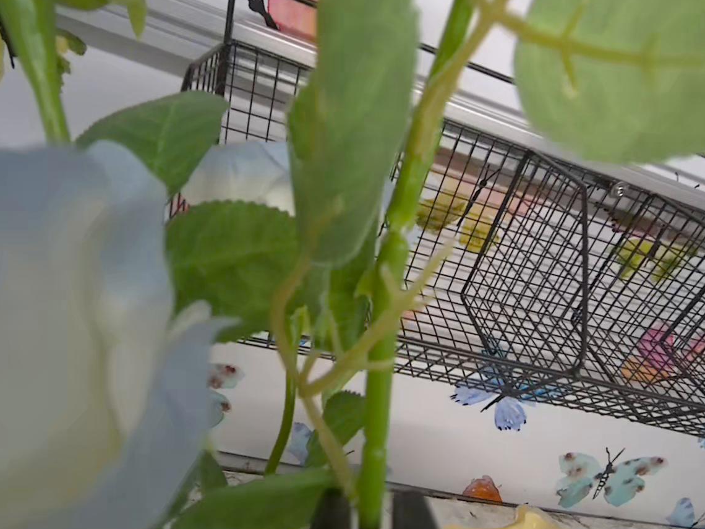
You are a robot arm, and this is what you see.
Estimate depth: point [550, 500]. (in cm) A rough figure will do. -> approx. 54 cm
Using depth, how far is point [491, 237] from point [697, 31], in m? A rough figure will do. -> approx. 0.32 m
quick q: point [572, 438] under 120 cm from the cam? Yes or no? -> yes
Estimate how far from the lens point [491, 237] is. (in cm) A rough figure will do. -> approx. 37 cm
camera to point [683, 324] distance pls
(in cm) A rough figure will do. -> approx. 42 cm
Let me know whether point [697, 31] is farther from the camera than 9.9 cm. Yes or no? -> no
